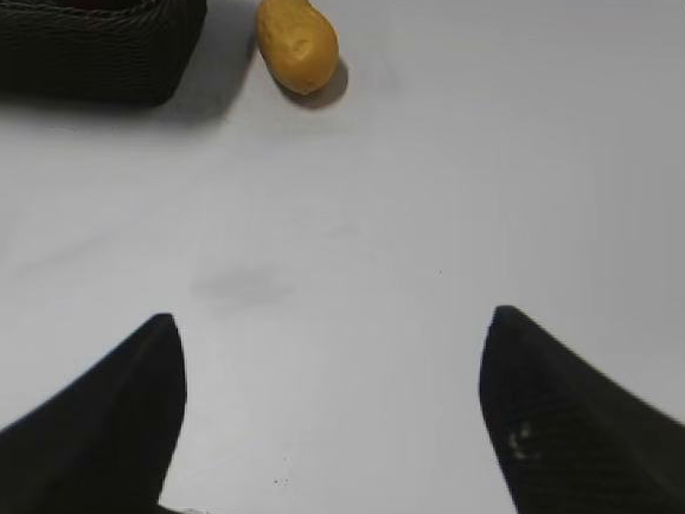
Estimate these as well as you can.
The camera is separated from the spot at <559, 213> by 0.406 m.
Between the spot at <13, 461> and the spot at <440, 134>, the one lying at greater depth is the spot at <440, 134>.
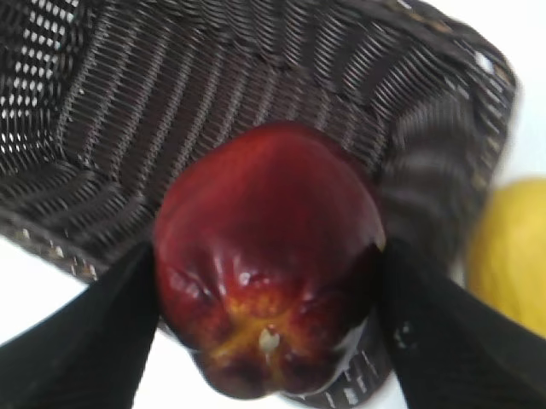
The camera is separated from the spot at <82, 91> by 0.319 m.
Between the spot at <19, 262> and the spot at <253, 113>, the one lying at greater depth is the spot at <19, 262>.
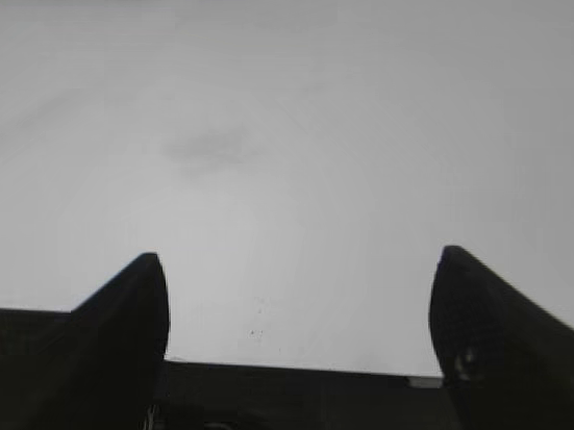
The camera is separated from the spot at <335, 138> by 0.341 m.
